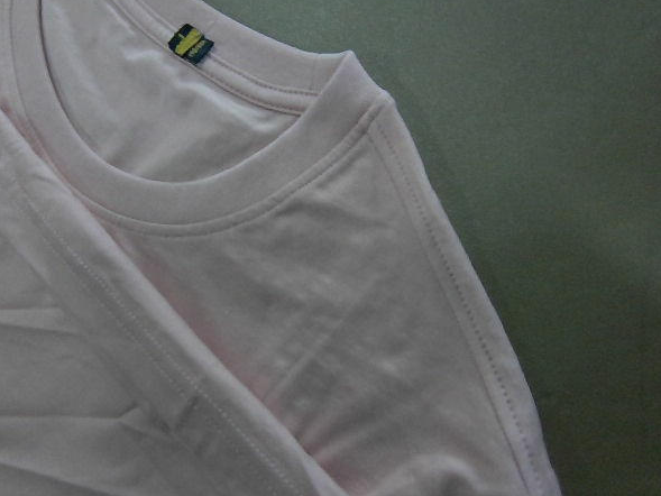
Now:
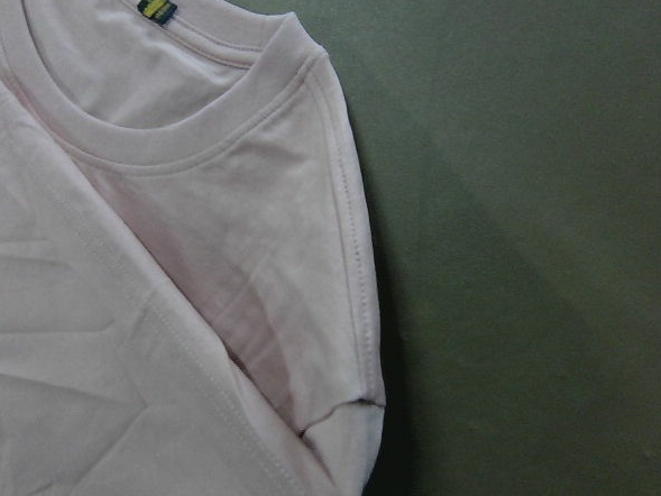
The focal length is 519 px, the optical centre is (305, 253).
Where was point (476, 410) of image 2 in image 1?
out of view
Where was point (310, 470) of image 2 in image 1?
out of view
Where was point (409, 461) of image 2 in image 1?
out of view
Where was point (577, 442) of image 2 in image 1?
out of view
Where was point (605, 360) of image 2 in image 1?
out of view
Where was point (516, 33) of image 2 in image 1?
out of view
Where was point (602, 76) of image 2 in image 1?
out of view
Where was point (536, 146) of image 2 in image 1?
out of view
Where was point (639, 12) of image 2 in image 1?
out of view
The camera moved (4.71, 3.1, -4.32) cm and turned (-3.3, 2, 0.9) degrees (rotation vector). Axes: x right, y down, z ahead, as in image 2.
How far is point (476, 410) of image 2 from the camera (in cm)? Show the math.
Same point in image 1: out of view, so can't triangulate
Depth ≈ 18.7 cm
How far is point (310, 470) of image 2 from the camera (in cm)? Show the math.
Same point in image 1: out of view, so can't triangulate
Depth ≈ 18.1 cm
